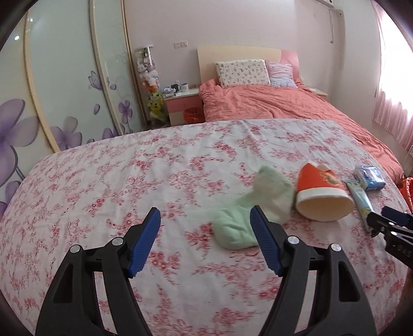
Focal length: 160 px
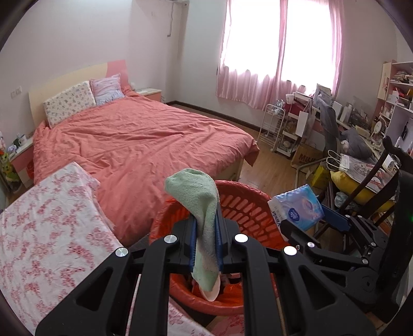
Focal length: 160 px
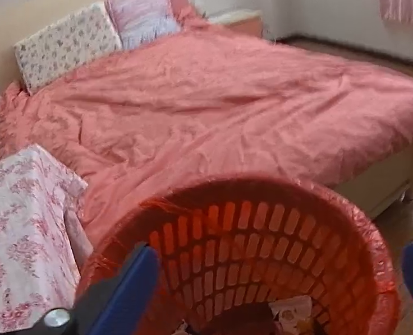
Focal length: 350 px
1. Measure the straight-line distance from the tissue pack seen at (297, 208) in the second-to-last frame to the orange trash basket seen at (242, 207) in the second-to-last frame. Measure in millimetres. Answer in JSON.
{"result_mm": 229}
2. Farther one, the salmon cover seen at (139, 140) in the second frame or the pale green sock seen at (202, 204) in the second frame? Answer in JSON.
{"result": "salmon cover"}
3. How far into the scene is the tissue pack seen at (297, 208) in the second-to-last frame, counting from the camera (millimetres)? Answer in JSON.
{"result_mm": 156}
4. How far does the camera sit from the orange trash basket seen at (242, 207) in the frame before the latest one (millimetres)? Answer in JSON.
{"result_mm": 379}
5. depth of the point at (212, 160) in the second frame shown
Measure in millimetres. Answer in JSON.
{"result_mm": 851}
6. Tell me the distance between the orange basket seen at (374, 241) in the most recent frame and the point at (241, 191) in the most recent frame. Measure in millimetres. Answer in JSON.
{"result_mm": 160}
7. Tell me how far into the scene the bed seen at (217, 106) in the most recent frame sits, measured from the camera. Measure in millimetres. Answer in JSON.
{"result_mm": 1141}
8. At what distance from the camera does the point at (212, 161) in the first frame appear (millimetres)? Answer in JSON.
{"result_mm": 271}
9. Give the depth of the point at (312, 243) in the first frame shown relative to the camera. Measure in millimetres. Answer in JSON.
{"result_mm": 140}
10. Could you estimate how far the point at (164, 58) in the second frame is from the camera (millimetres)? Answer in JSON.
{"result_mm": 2310}
